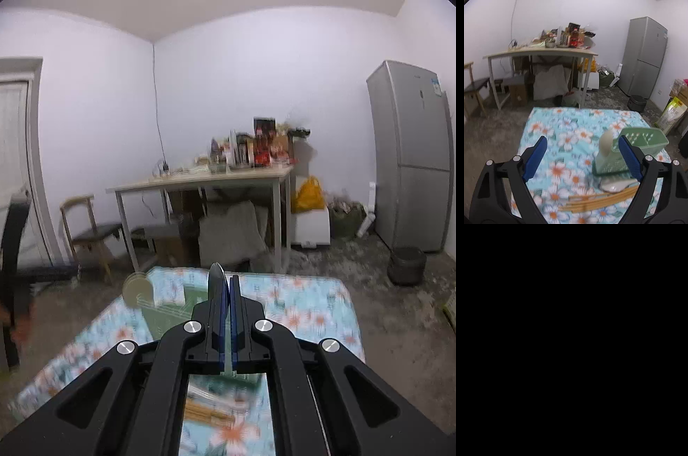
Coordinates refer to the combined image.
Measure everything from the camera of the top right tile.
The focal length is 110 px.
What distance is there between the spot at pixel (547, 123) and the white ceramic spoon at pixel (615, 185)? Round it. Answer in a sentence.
The estimated distance from the white ceramic spoon at pixel (615, 185) to the spot at pixel (547, 123) is 0.3 m.
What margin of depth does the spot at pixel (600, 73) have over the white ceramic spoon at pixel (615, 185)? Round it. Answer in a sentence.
In this image, the spot at pixel (600, 73) is behind the white ceramic spoon at pixel (615, 185) by roughly 1.6 m.
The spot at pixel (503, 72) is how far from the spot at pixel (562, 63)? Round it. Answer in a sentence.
Measured point to point, the spot at pixel (562, 63) and the spot at pixel (503, 72) are 1.1 m apart.
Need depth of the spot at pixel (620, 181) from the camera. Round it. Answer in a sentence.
In camera coordinates, the spot at pixel (620, 181) has a depth of 0.2 m.
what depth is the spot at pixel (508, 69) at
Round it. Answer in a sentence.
Along the camera's viewing axis, the spot at pixel (508, 69) is 1.5 m out.
